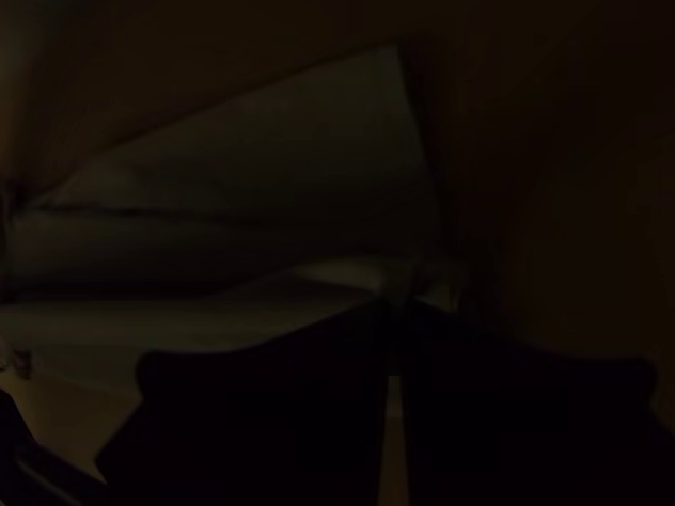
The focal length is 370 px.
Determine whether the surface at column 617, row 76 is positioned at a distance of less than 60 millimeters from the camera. no
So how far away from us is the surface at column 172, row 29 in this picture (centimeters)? 22.8 centimeters
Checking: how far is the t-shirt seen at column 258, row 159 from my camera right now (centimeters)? 20.1 centimeters
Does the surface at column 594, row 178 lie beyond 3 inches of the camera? yes
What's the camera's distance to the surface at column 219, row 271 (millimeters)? 171 millimeters
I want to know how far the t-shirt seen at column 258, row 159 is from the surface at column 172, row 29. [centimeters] 15.0 centimeters
